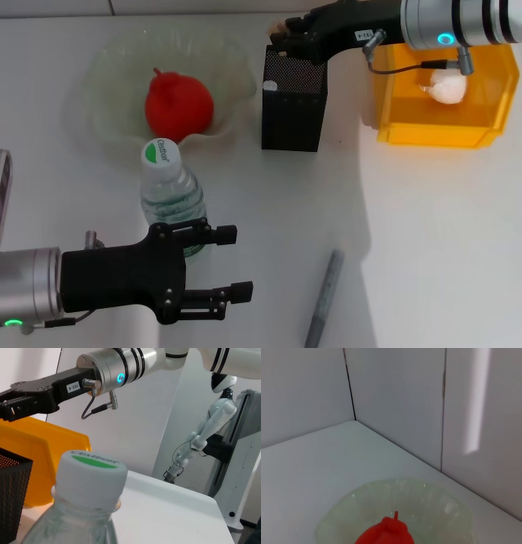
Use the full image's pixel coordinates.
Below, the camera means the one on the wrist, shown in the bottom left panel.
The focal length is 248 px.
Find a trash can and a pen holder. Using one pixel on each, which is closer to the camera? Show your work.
Trash can: at (53, 441), depth ≈ 51.8 cm
Pen holder: at (10, 491), depth ≈ 28.4 cm
Depths: 28.4 < 51.8
Closer to the camera: pen holder
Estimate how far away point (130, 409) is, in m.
0.821
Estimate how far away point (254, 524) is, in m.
2.723
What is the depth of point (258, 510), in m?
2.671
